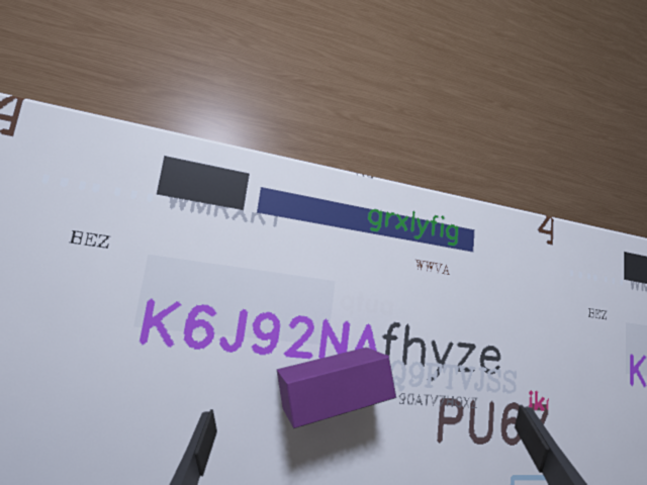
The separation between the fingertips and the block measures sixty-six millimetres.
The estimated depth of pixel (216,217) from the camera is two hundred fifteen millimetres.
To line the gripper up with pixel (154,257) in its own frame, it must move seventeen millimetres up.
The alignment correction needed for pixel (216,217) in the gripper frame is seventy-seven millimetres left and thirty-three millimetres up.
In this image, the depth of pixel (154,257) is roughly two hundred three millimetres.
